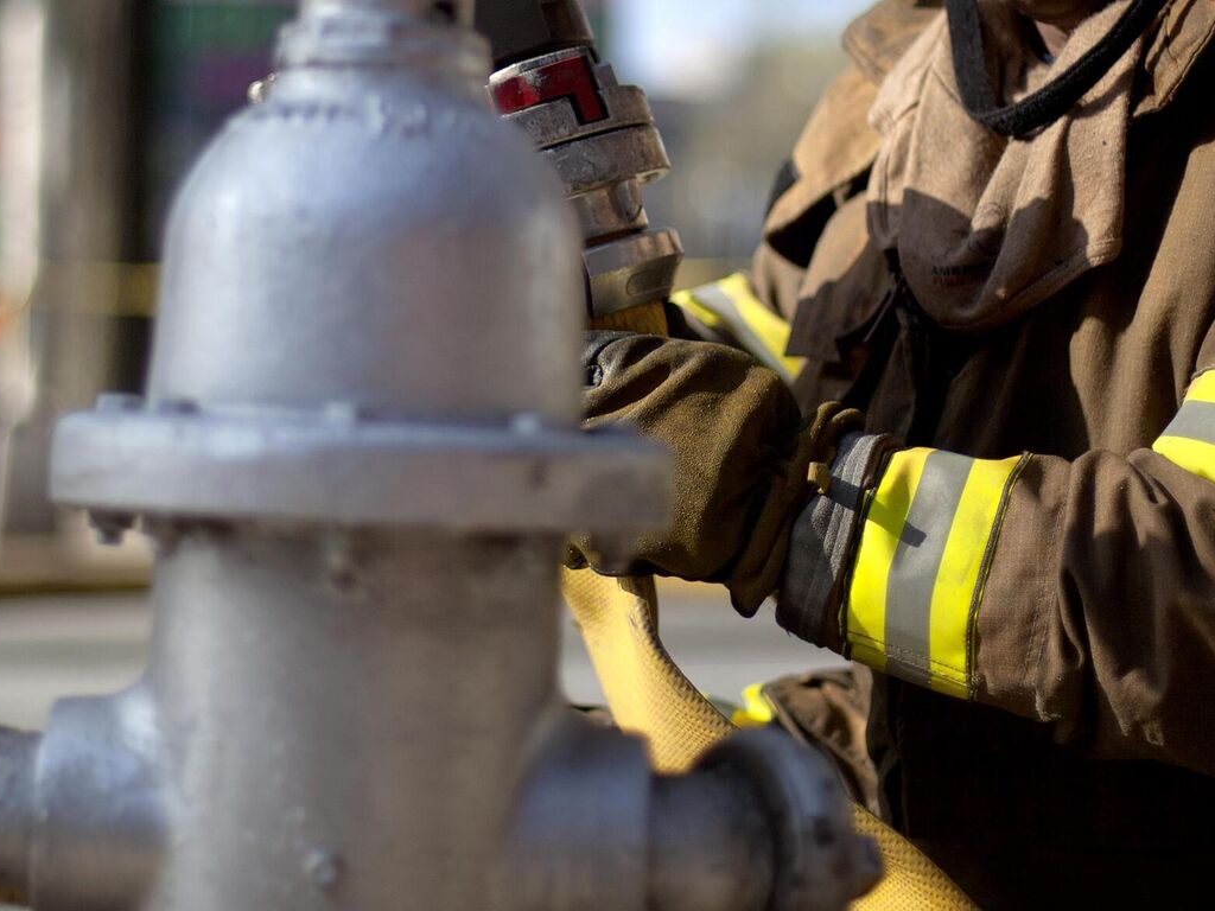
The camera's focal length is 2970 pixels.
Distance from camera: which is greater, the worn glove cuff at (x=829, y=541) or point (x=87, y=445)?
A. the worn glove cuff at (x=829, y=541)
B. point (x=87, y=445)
A. the worn glove cuff at (x=829, y=541)
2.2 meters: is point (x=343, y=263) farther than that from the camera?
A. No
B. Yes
A. No
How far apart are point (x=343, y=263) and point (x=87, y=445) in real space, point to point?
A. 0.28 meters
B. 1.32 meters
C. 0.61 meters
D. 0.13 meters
D. 0.13 meters
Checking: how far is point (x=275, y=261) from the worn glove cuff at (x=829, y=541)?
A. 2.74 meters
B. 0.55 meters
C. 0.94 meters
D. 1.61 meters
B. 0.55 meters
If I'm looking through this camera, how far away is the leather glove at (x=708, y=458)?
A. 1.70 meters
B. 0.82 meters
A. 1.70 meters
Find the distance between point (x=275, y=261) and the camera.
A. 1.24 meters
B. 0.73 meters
A. 1.24 meters
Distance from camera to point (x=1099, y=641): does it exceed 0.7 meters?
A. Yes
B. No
A. Yes
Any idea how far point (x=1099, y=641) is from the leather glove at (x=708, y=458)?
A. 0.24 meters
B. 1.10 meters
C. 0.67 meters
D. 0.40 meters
A. 0.24 meters
